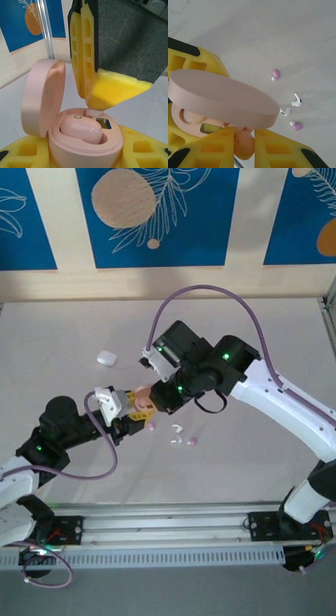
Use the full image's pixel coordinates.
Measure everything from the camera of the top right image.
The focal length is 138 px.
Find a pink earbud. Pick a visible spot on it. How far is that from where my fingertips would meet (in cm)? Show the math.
Where the fingertips would meet: at (244, 133), depth ≈ 9.4 cm
Pink earbud: at (244, 147), depth ≈ 8.4 cm
Ahead = object depth − fingertip depth = 8.4 − 9.4 = -1.0 cm
Right of the fingertips ≈ -0.1 cm
Down from the fingertips ≈ 0.5 cm
Total distance = √(ahead² + right² + down²) = √((-1.0)² + (-0.1)² + 0.5²) = 1.1 cm
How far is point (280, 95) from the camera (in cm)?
32.8
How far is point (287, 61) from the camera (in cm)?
32.6
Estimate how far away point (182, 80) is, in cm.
6.1
